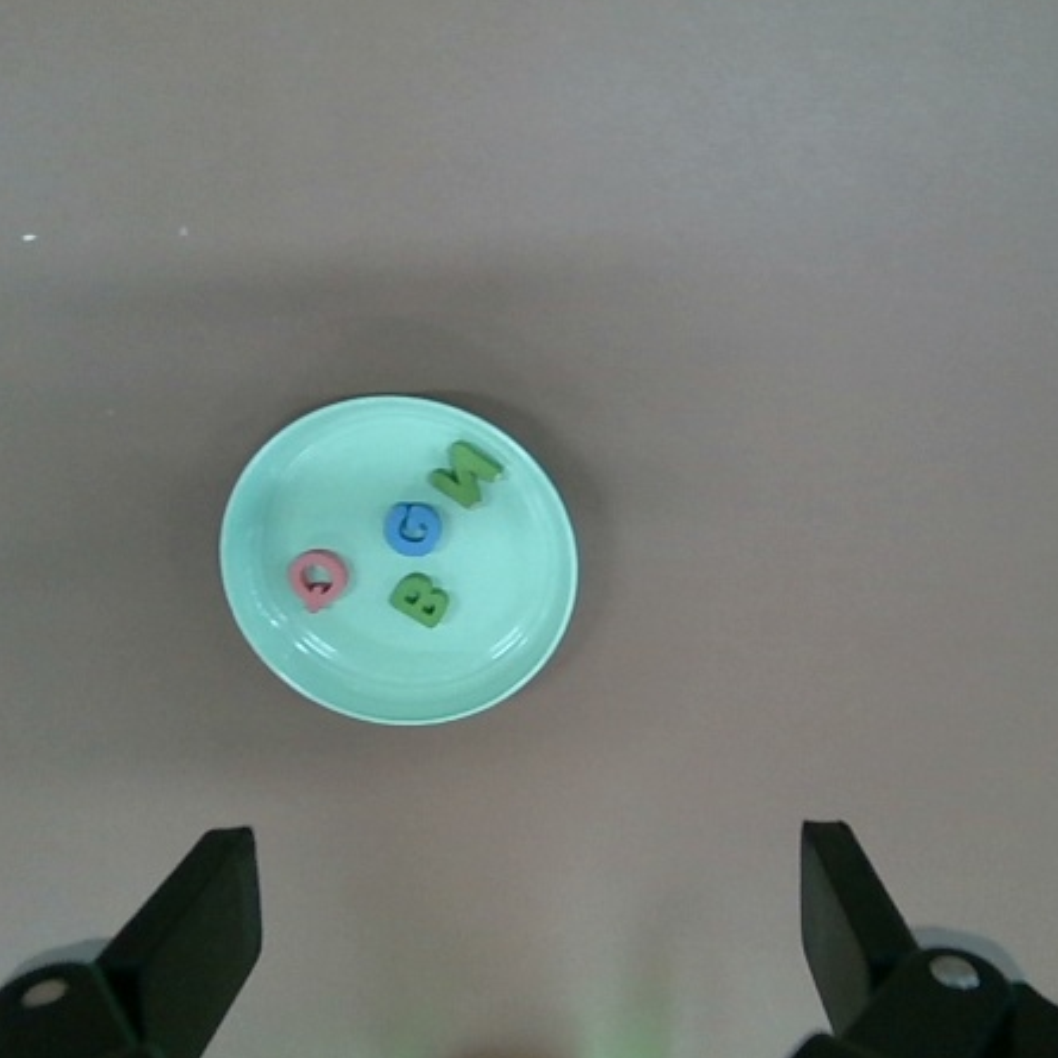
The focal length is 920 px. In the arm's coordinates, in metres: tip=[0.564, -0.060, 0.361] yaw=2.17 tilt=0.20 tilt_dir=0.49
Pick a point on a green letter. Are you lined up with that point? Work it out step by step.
Green letter: at (476, 467)
Where the gripper would land: (577, 410)
Error right in the picture ~ -0.056 m
Error up in the picture ~ -0.030 m
Picture right, in the arm's axes = (cos(yaw), sin(yaw)) = (cos(2.17), sin(2.17)) = (-0.564, 0.826)
Picture up, in the arm's axes = (-sin(yaw), cos(yaw)) = (-0.826, -0.564)
Move = error right * picture right + error up * picture up = -0.056 * (-0.564, 0.826) + (-0.030) * (-0.826, -0.564) = (0.056, -0.029) m
Goal = tip + move = (0.564, -0.060) + (0.056, -0.029) = (0.620, -0.089) m
Length of the move = sqrt(0.056**2 + (-0.029)**2) = 0.063 m
Lined up (within 0.02 m)? 0.063 >= 0.02, so no
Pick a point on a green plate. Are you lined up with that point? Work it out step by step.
Green plate: at (429, 638)
Where the gripper would land: (577, 410)
Error right in the picture ~ -0.091 m
Error up in the picture ~ -0.138 m
Picture right, in the arm's axes = (cos(yaw), sin(yaw)) = (cos(2.17), sin(2.17)) = (-0.564, 0.826)
Picture up, in the arm's axes = (-sin(yaw), cos(yaw)) = (-0.826, -0.564)
Move = error right * picture right + error up * picture up = -0.091 * (-0.564, 0.826) + (-0.138) * (-0.826, -0.564) = (0.165, 0.003) m
Goal = tip + move = (0.564, -0.060) + (0.165, 0.003) = (0.729, -0.057) m
Length of the move = sqrt(0.165**2 + 0.003**2) = 0.165 m
Lined up (within 0.02 m)? 0.165 >= 0.02, so no
